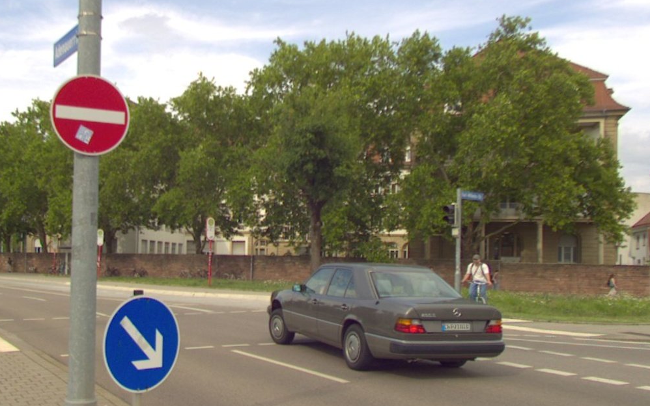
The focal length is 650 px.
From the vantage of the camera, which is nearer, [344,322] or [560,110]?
[344,322]

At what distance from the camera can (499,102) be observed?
43653 millimetres

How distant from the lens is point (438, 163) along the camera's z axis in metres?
50.9

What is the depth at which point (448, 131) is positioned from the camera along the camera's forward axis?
2029 inches

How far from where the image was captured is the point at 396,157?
5436 centimetres

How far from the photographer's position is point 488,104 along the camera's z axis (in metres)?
50.4

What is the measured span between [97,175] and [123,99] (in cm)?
6117

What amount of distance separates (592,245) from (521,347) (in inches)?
2194

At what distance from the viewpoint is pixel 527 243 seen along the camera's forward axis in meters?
60.8

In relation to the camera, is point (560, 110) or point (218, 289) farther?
point (560, 110)

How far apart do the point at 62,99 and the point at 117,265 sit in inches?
2276

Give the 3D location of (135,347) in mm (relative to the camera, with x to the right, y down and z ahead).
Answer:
(-3132, 2328, 10334)

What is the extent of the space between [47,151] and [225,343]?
5315 cm

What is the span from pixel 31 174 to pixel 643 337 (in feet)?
186

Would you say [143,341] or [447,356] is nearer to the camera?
[447,356]

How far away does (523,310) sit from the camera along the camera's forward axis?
8206mm

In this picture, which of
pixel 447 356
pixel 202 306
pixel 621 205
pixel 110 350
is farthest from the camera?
pixel 621 205

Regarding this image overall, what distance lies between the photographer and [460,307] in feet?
25.8

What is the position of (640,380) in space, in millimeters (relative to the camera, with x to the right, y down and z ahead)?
(3908, 2203, 8891)

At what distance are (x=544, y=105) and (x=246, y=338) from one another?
3723 cm

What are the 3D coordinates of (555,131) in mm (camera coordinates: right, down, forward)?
(14529, -4364, 45498)

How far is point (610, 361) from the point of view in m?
10.6

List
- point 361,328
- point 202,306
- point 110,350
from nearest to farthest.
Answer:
point 361,328, point 110,350, point 202,306
